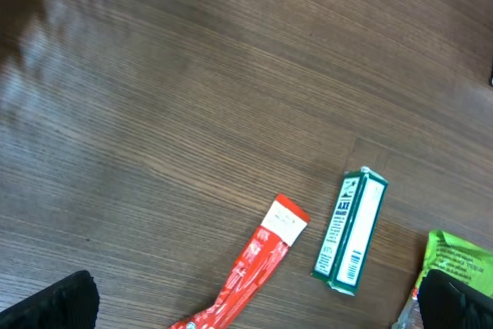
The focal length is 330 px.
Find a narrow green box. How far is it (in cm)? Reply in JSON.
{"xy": [338, 268], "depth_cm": 25.2}
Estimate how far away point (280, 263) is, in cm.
27.1
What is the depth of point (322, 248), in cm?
27.6
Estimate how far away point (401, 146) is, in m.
0.317
